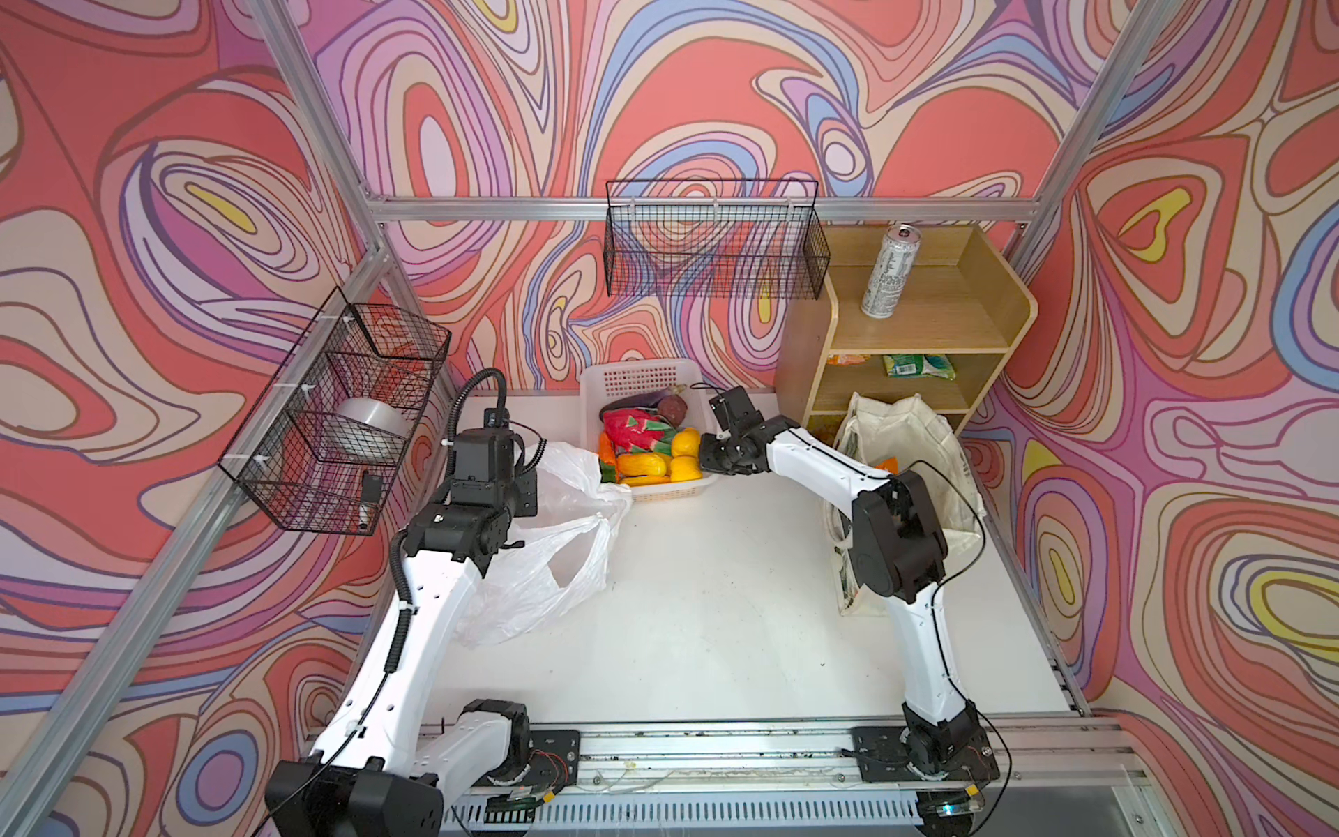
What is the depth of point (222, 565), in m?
0.635
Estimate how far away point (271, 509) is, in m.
0.665
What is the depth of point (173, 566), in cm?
54.2
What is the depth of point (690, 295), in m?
1.108
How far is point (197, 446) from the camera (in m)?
0.597
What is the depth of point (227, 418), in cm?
64.2
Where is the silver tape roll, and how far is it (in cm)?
(378, 413), 74.9 cm
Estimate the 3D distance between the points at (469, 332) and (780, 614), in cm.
88.0
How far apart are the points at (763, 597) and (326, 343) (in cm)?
81.8
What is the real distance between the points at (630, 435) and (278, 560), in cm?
60.0
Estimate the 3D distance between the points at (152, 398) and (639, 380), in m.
0.802
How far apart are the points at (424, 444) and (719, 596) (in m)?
0.734
